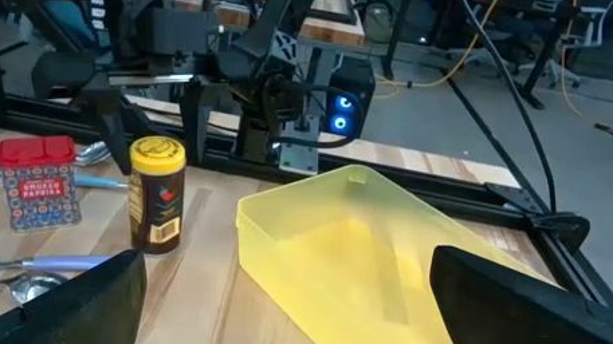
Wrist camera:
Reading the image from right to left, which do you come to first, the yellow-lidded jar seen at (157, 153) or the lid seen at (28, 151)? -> the yellow-lidded jar
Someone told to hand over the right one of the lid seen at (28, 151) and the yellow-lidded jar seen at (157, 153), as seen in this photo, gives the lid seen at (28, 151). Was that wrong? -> yes
